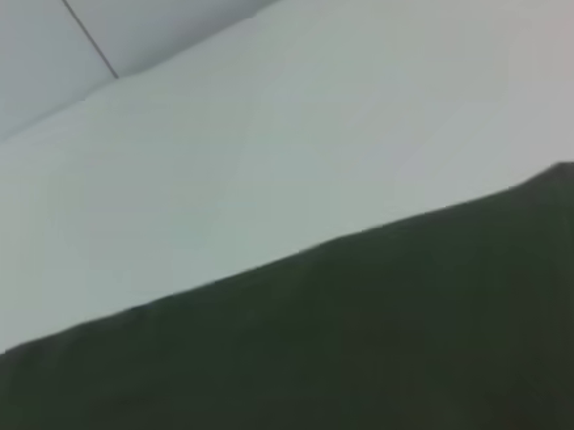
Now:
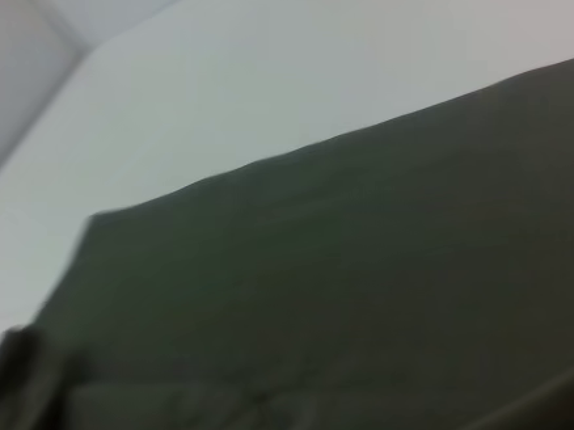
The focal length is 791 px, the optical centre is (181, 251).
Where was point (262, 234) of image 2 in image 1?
[86, 413]
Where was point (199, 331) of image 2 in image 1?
out of view
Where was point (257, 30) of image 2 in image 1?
[79, 176]
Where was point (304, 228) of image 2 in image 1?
[130, 408]
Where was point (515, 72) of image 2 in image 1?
[326, 239]
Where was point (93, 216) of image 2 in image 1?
out of view
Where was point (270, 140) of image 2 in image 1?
[94, 301]
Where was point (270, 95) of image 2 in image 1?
[93, 248]
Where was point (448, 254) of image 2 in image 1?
out of view
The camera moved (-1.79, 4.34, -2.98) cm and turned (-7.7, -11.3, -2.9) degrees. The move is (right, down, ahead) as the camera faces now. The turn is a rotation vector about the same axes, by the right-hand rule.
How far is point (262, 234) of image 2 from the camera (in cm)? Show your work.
Match in image 1: (86, 413)
Lens distortion: small
Without the rotation = (86, 413) rotated by (7.7, 11.3, 2.9) degrees = (238, 303)
Shift in y = 303 - 234 = 69 px
Pixels from centre = 303 - 251 = 52 px
Depth = (focal length × move down - pixels from centre × move ahead) / shift = (791 × 4.34 - 52 × (-2.98)) / 69 = (3432.94 - (-154.96)) / 69 = 3587.9 / 69 = 52.0 cm
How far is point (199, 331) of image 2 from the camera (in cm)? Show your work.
Match in image 1: out of view, so can't triangulate
Depth by eye ≈ 48.3 cm
